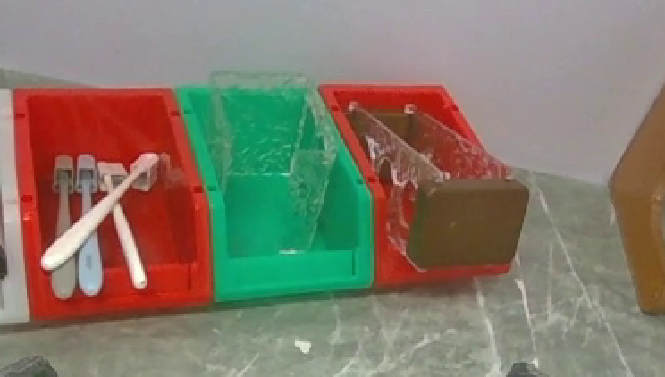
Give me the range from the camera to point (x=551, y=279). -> ~65.9 centimetres
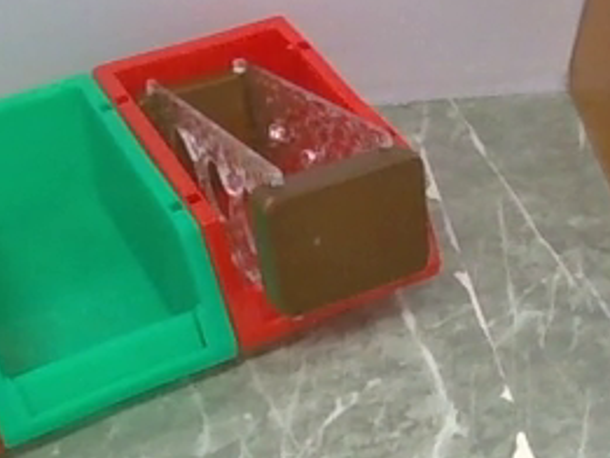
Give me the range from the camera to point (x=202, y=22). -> ~63.8 centimetres
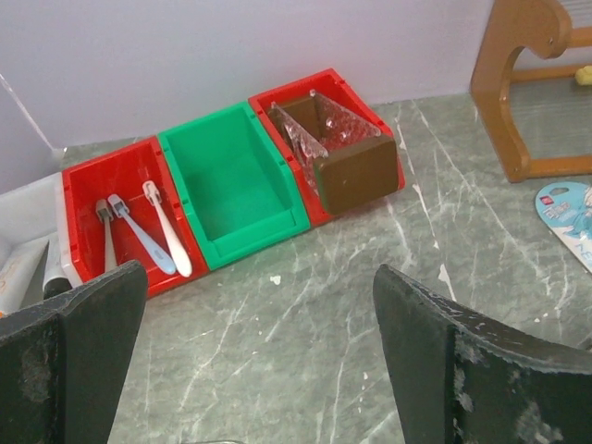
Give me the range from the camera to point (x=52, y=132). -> ~60.2 centimetres
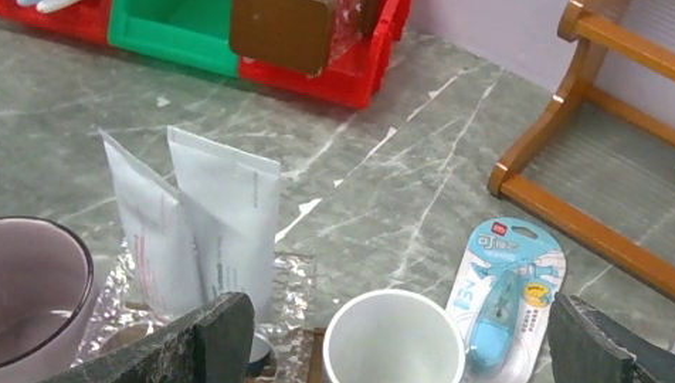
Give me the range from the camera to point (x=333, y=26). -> ~49.4 centimetres
